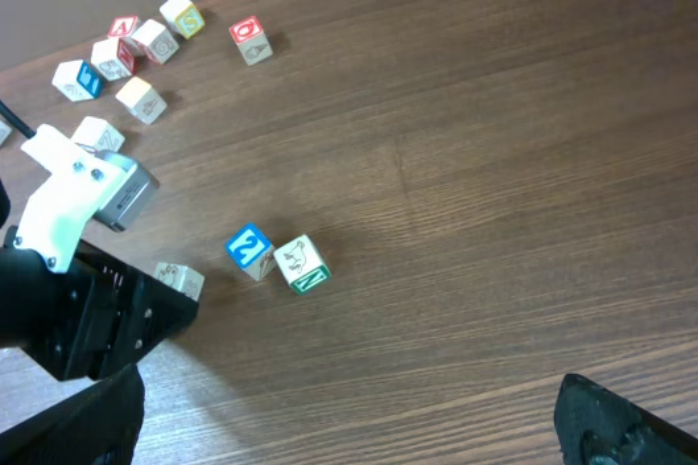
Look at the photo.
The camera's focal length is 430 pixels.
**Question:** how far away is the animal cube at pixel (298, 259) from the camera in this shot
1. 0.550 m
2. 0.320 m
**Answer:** 2

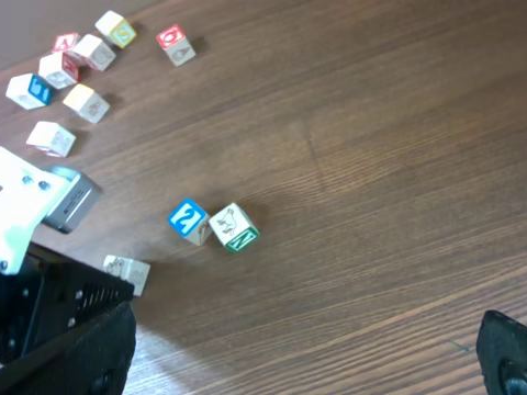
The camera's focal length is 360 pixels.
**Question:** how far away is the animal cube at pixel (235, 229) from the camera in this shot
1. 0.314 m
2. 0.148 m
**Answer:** 1

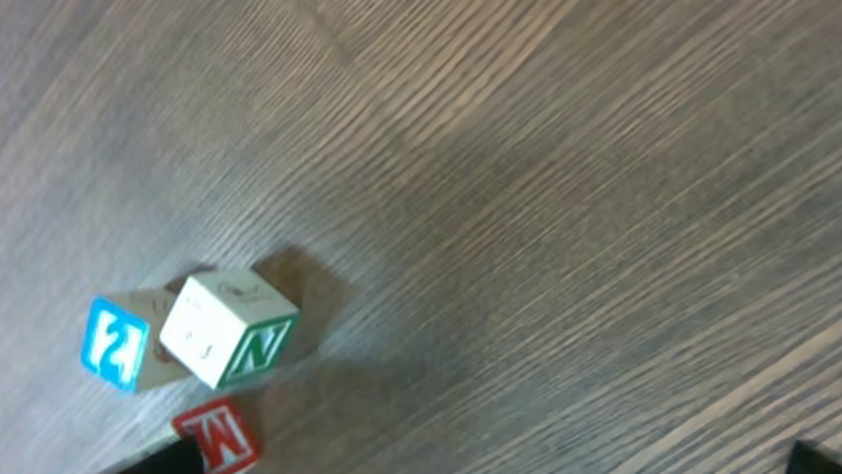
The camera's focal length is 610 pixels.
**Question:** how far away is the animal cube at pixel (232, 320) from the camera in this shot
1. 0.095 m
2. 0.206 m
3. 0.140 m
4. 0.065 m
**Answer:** 2

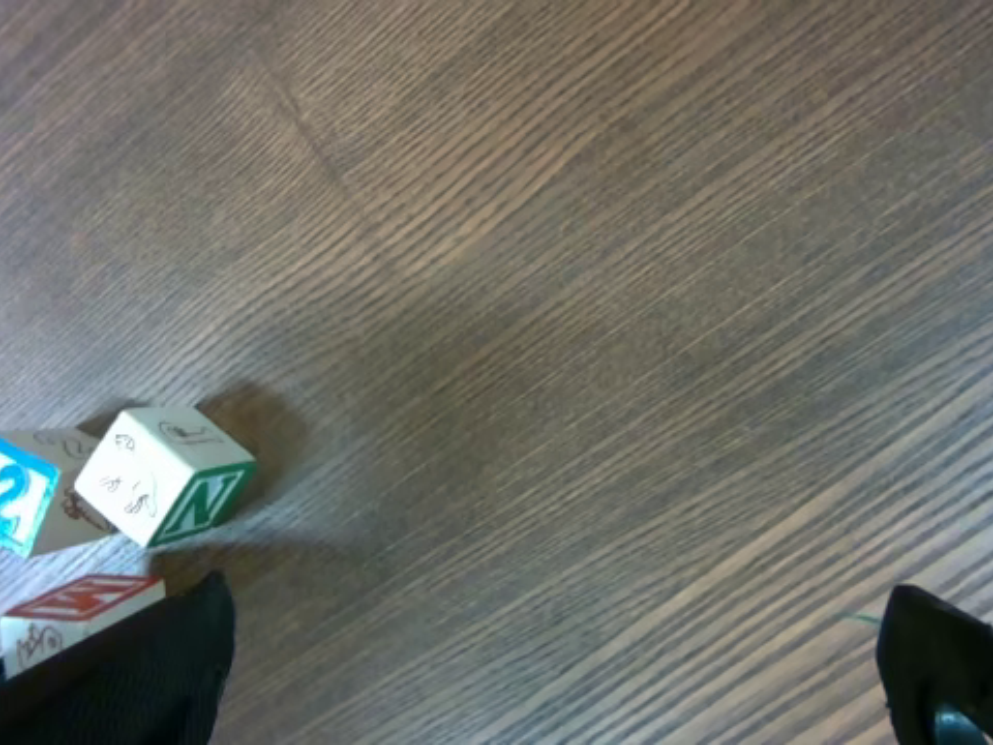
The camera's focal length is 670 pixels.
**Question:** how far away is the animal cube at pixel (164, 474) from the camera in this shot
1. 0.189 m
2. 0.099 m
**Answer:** 1

